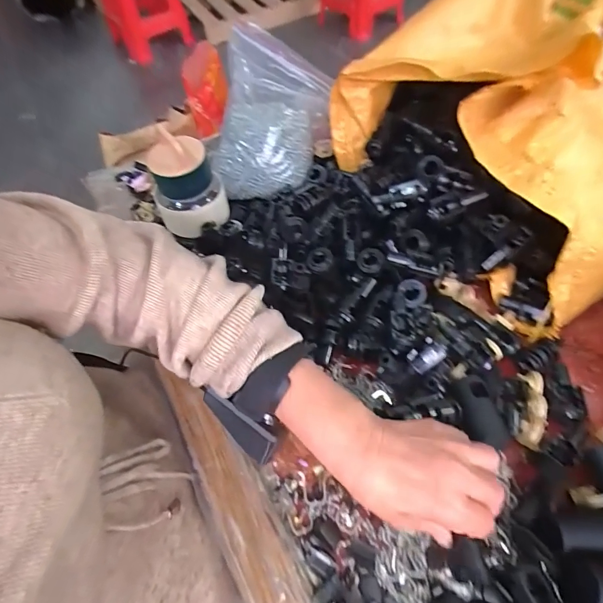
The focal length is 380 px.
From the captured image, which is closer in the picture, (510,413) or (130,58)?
(510,413)

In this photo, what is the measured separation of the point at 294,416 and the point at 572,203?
28.7 cm

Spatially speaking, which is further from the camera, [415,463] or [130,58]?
[130,58]

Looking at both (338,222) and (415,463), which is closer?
(415,463)

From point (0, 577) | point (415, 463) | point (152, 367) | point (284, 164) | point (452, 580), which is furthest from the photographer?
point (284, 164)

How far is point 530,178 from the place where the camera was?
0.316 meters

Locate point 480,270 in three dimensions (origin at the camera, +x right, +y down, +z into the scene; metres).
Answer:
(0.186, -0.032, 0.395)

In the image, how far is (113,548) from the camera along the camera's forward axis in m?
0.235

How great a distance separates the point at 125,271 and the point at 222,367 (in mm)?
90

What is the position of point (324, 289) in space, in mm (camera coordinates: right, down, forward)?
(25, -12, 401)

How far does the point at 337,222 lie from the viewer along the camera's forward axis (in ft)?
1.292

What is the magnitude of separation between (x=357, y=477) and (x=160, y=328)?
6.51 inches

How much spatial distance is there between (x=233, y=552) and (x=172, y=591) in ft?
0.152

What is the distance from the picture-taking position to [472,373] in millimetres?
343

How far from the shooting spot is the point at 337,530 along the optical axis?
0.302 m

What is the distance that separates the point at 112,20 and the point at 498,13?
262.4cm

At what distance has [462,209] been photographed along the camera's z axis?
367mm

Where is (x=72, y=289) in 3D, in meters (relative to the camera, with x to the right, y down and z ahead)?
(-0.141, -0.008, 0.234)

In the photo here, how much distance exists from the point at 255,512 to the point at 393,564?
112 mm

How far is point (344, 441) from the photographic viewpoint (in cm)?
25.0

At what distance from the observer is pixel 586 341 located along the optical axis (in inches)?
15.15

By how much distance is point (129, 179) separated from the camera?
51.0cm

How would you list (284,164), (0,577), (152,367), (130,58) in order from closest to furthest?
(0,577) → (152,367) → (284,164) → (130,58)
